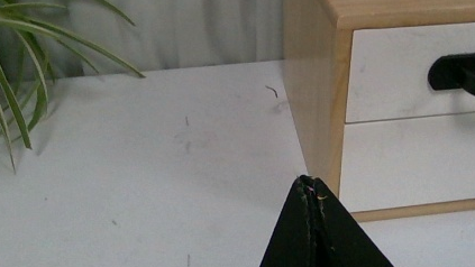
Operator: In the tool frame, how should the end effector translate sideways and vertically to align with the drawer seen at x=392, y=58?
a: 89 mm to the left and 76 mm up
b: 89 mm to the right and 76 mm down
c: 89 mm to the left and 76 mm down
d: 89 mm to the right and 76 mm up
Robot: b
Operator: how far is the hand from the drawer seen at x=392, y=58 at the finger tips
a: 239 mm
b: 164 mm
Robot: a
